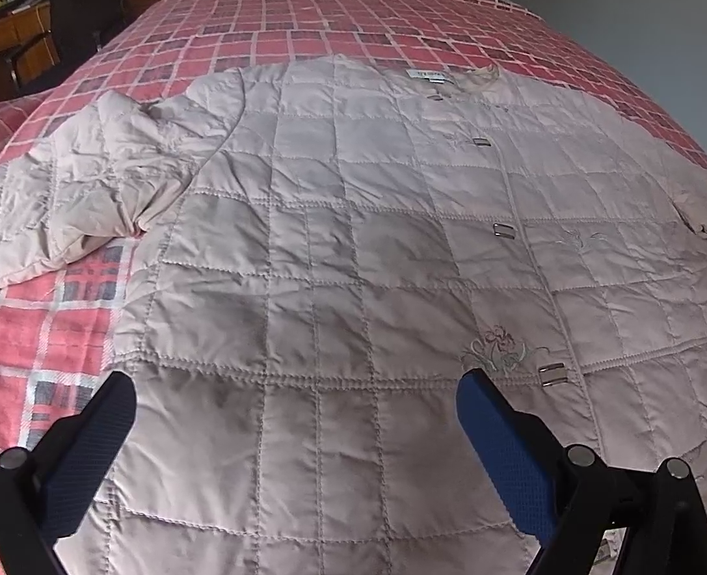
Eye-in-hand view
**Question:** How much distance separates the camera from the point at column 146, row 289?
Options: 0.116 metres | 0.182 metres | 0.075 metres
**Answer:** 0.182 metres

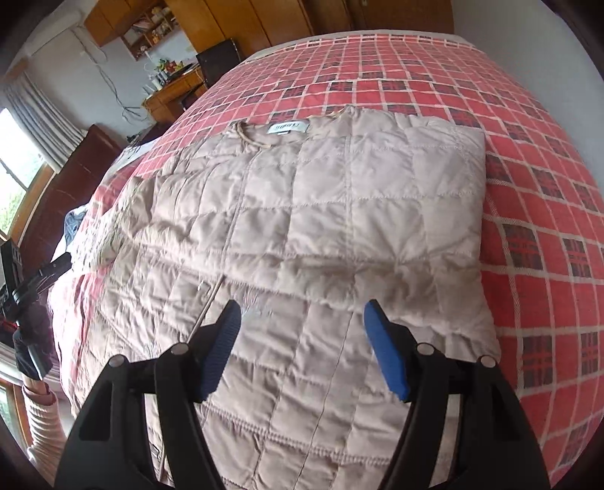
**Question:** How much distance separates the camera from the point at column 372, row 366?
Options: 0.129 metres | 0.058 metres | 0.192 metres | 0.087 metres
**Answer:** 0.129 metres

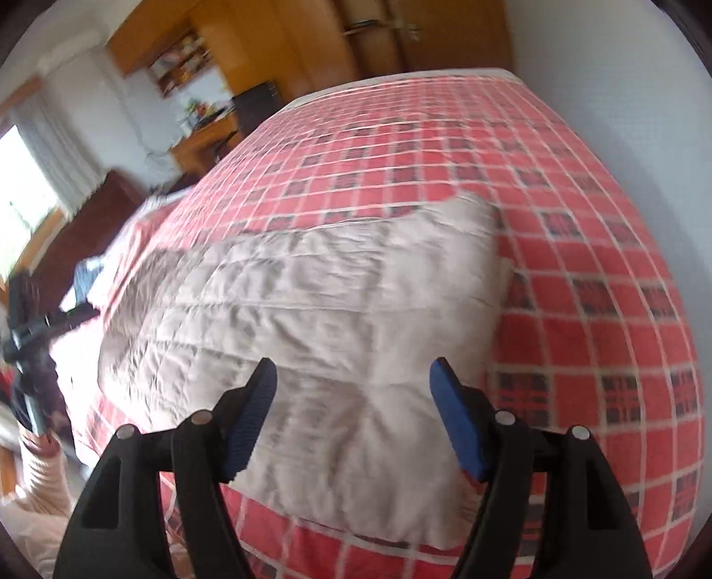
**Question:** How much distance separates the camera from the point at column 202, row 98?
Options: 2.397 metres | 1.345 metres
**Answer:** 2.397 metres

